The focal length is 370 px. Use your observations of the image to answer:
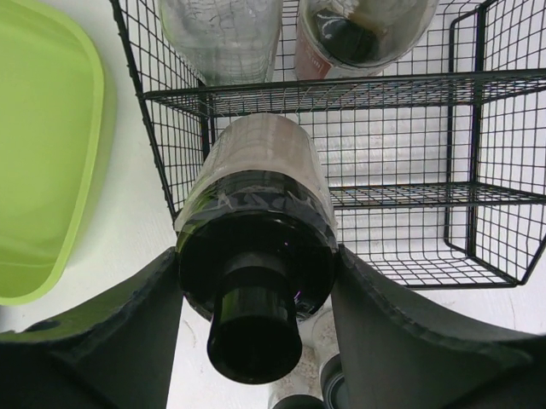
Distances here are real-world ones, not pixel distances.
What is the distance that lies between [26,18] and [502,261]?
21.81 inches

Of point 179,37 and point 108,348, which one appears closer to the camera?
point 108,348

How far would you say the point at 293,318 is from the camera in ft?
0.33

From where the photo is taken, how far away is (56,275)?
33.3 centimetres

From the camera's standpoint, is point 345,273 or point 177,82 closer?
point 345,273

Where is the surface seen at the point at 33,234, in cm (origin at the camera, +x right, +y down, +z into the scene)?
(-27.5, 3.5, 41.1)

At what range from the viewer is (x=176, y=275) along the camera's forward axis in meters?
0.12

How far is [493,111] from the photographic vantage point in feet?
1.22

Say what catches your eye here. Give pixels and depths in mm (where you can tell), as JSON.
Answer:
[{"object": "black-capped shaker", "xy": [261, 170], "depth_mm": 134}, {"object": "wire rack", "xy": [496, 128]}]

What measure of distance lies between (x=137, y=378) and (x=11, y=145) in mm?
421

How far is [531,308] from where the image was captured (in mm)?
410

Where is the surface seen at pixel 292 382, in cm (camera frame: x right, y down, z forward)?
(2.0, 18.6, 38.3)

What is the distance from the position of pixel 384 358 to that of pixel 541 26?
0.38 meters

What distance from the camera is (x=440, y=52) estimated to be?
366 millimetres

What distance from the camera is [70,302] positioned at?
0.42 m

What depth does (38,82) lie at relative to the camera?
384 mm

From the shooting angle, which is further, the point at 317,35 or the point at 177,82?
the point at 177,82
